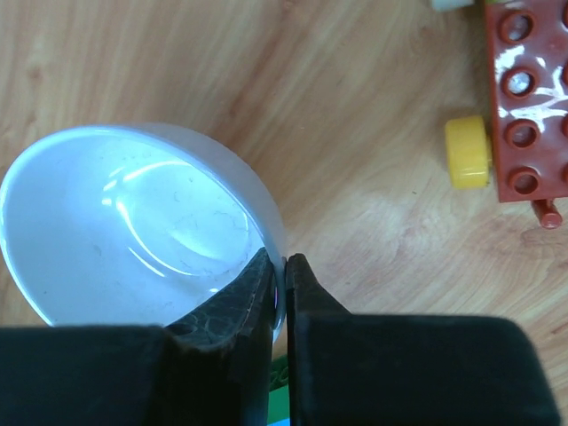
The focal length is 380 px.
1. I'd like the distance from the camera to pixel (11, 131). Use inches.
About 9.8 in
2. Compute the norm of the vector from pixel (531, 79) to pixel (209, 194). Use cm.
About 12.3 cm
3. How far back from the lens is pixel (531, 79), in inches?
About 4.4 in
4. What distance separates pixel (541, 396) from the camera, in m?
About 0.031 m
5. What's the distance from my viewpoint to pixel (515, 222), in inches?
About 6.2 in
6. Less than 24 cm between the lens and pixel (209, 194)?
Yes
